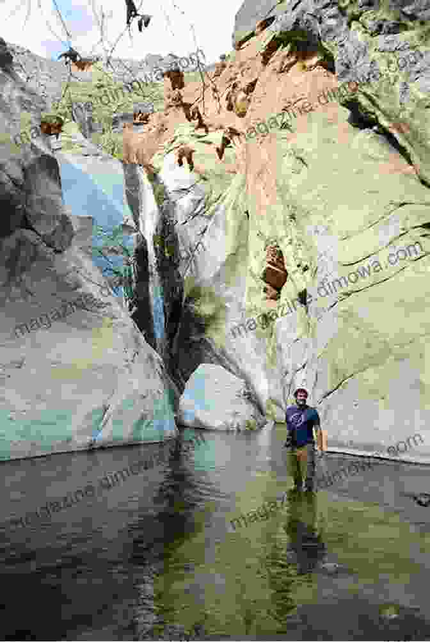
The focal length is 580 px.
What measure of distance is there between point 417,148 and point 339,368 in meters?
6.83

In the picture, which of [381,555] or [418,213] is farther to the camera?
[418,213]

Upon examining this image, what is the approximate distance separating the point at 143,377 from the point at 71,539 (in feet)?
28.0

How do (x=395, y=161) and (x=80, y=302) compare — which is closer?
(x=80, y=302)

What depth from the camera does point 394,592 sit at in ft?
17.8

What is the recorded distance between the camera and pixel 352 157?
736 inches

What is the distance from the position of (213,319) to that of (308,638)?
22810mm

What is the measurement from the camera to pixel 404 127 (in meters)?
17.0

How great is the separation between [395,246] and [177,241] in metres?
15.8

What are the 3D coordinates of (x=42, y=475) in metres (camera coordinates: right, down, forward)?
(-3.26, 2.93, 11.02)

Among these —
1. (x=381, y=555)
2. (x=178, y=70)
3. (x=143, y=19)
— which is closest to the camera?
(x=143, y=19)

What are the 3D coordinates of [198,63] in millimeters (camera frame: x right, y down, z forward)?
(-83, -1305, 2947)

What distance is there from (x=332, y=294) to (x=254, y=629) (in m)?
13.1

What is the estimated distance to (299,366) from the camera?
20.6 metres

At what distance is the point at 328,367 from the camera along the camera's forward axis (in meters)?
16.1

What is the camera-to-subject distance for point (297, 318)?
862 inches

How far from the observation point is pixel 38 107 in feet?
51.3

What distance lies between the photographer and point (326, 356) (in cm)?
1628

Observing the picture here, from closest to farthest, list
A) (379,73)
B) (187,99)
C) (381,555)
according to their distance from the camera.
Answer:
(381,555) < (379,73) < (187,99)

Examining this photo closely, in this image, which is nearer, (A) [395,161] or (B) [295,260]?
(A) [395,161]

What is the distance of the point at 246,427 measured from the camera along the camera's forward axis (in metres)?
20.1

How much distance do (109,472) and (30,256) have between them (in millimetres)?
5804

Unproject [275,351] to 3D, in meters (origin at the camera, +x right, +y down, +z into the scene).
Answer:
(2.48, 1.23, 23.86)
